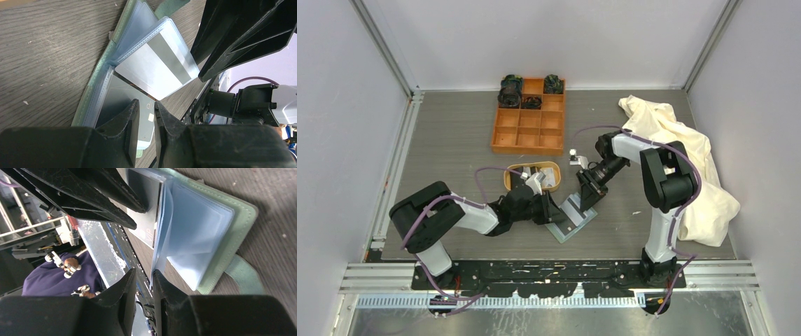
TCP lateral offset to the dark card marked VIP at x=115, y=94 - Left: 1 in.
